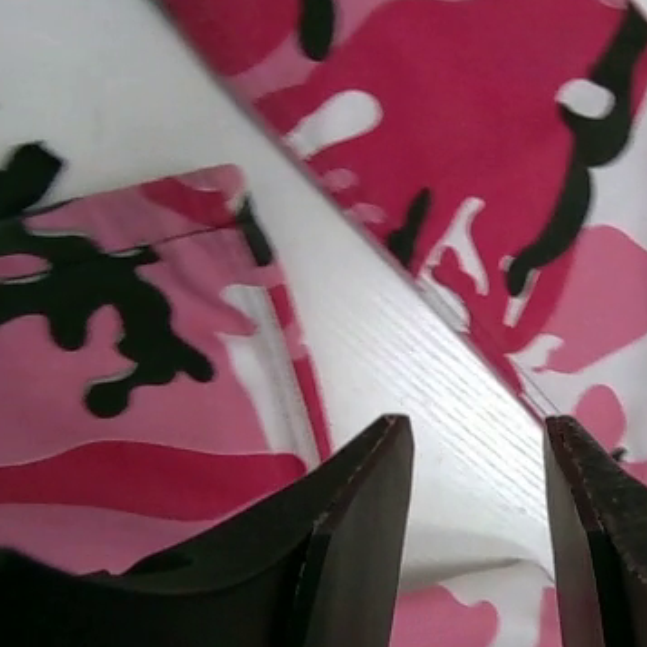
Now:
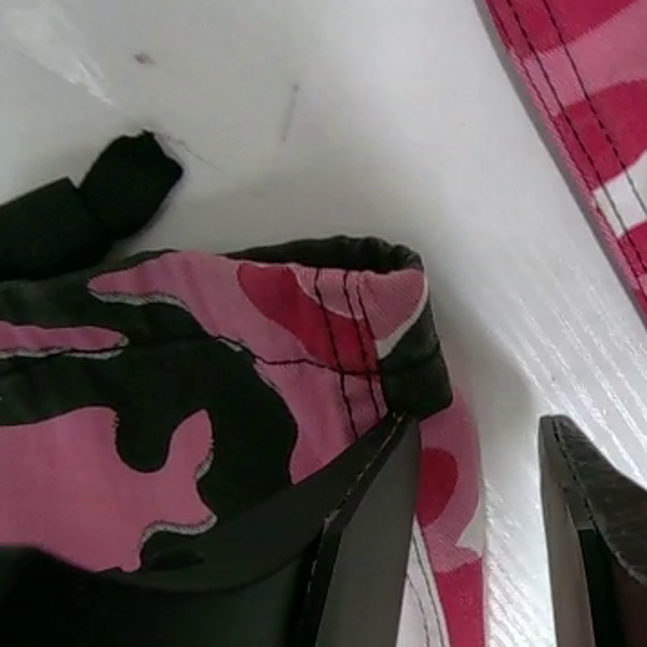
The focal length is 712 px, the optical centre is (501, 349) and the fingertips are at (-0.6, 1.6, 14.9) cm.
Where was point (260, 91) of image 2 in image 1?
[75, 115]
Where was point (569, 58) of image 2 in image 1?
[251, 77]
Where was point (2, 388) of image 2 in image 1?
out of view
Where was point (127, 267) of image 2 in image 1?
[46, 211]
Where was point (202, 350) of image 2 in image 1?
[99, 267]
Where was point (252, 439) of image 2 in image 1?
[145, 313]
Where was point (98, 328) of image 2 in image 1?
[28, 257]
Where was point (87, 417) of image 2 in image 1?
[24, 322]
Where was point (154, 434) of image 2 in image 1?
[75, 325]
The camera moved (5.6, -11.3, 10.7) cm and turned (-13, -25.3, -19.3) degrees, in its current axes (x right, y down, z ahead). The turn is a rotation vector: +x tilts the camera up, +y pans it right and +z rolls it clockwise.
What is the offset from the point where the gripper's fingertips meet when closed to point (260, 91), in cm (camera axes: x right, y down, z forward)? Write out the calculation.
Same point in image 1: (75, 115)
Lens distortion: small
Corrected for the turn = (75, 115) rotated by (13, 25.3, 19.3) degrees = (524, -117)
Parallax in x = 524 - 260 = 264 px
Pixels from centre = 524 - 501 = 23 px
Depth = (focal length * move right - pixels from centre * move ahead) / parallax = (712 * 5.6 - 23 * 10.7) / 264 = (3987.2 - 246.1) / 264 = 3741.1 / 264 = 14.2 cm
Right of the camera = (x - centre x) * depth / focal length = (260 - 501) * 14.2 / 712 = -4.8 cm
Down from the camera = (y - centre y) * depth / focal length = (91 - 349) * 14.2 / 712 = -5.1 cm
Offset = (right, down, depth) - fingertips = (-4.8, -5.1, 14.2) - (-0.6, 1.6, 14.9) = (-4.2, -6.7, -0.7) cm
Is that point where the fingertips would close? no
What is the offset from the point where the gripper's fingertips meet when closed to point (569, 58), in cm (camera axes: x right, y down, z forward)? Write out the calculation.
Same point in image 1: (251, 77)
Lens distortion: small
Corrected for the turn = (251, 77) rotated by (13, 25.3, 19.3) degrees = (703, -140)
Parallax in y = -140 - 58 = -198 px
Pixels from centre = -140 - 349 = -489 px
Depth = (focal length * move down - pixels from centre * move ahead) / parallax = (712 * (-11.3) - (-489) * 10.7) / (-198) = (-8045.6 - (-5232.3)) / (-198) = -2813.3 / (-198) = 14.2 cm
Right of the camera = (x - centre x) * depth / focal length = (569 - 501) * 14.2 / 712 = 1.4 cm
Down from the camera = (y - centre y) * depth / focal length = (58 - 349) * 14.2 / 712 = -5.8 cm
Offset = (right, down, depth) - fingertips = (1.4, -5.8, 14.2) - (-0.6, 1.6, 14.9) = (2.0, -7.4, -0.7) cm
Is that point where the fingertips would close? no
